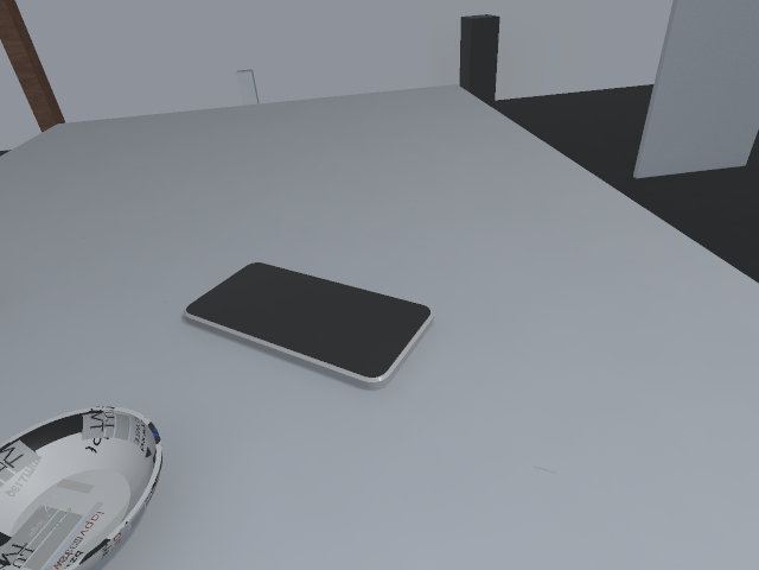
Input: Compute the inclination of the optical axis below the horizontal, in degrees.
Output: around 33 degrees
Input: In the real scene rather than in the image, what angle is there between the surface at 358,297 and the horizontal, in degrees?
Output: around 0 degrees
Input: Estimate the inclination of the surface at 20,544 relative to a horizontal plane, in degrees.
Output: around 0 degrees
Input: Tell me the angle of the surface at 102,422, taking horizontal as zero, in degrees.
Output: around 61 degrees
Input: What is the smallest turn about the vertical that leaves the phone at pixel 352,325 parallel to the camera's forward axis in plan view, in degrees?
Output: around 58 degrees
